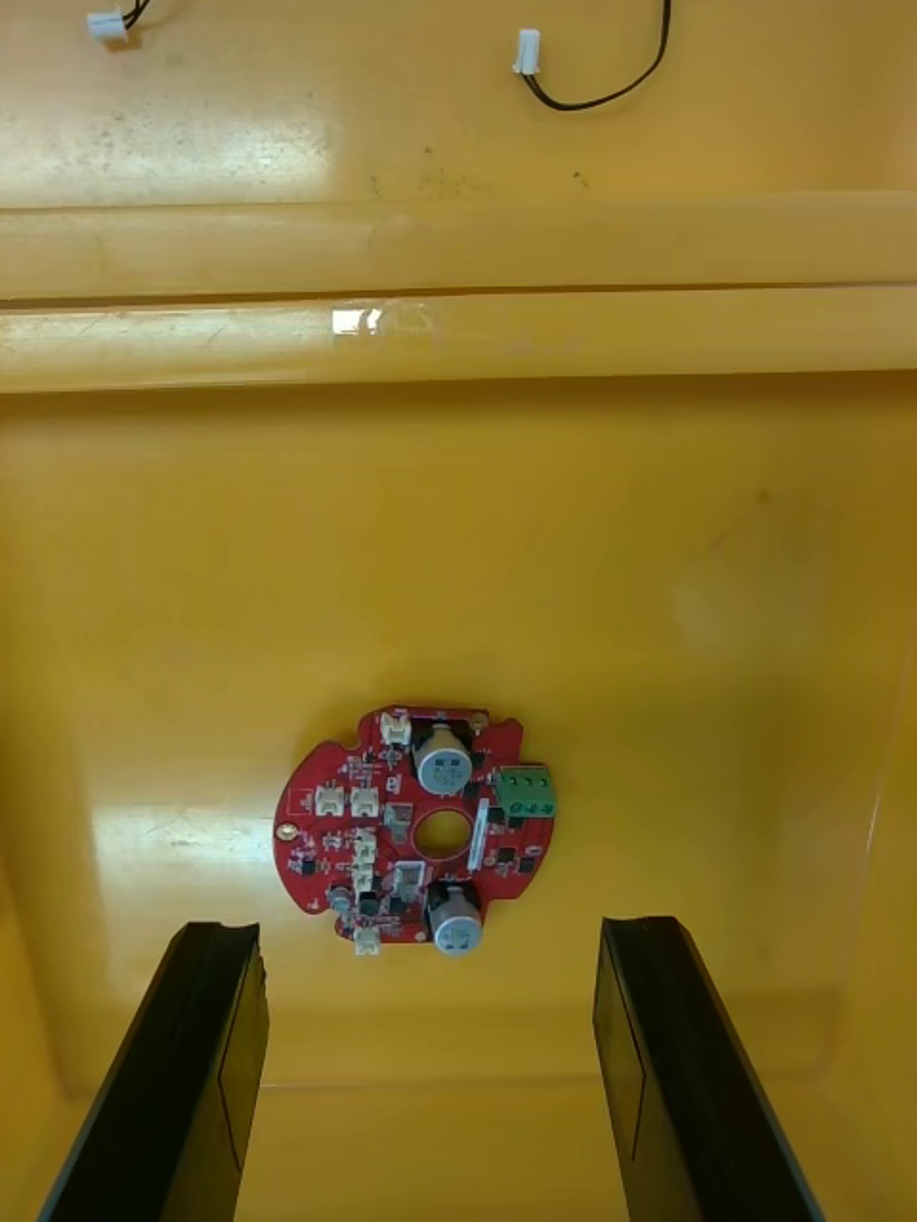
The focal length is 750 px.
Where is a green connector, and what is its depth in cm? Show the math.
Location: (526, 791)
Endpoints: (497, 792), (553, 792)
Size in pixels = 553 − 497 = 56 px
Real size ≈ 1.8 cm
Distance from the camera = focal length × real size ÷ size in pixels = 750 × 1.8 ÷ 56 = 24.1 cm
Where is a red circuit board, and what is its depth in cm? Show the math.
Location: (316, 850)
Endpoints: (277, 867), (498, 794)
Size in pixels = √((498 − 277)² + (867 − 794)²) = 233 px
Real size ≈ 7.4 cm
Distance from the camera = focal length × real size ÷ size in pixels = 750 × 7.4 ÷ 233 = 23.8 cm
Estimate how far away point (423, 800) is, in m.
0.24
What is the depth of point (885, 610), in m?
0.23
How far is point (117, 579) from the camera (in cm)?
22.3
